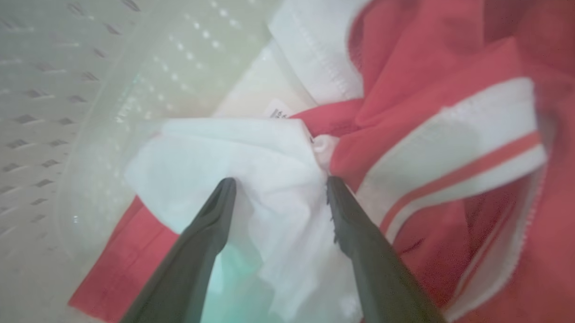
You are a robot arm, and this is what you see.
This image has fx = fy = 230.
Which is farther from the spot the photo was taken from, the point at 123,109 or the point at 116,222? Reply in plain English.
Comparing the point at 123,109 with the point at 116,222, the object at greater depth is the point at 116,222.
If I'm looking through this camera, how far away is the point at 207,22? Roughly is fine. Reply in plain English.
The camera sees the point at 207,22 at a depth of 11 centimeters.
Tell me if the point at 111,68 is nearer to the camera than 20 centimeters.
yes
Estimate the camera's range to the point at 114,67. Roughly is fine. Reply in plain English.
The camera is separated from the point at 114,67 by 10 centimeters.
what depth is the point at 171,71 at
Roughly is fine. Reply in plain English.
The scene depth at the point at 171,71 is 11 centimeters.
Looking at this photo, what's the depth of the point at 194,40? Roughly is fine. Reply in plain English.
The z-distance from the camera to the point at 194,40 is 11 centimeters.
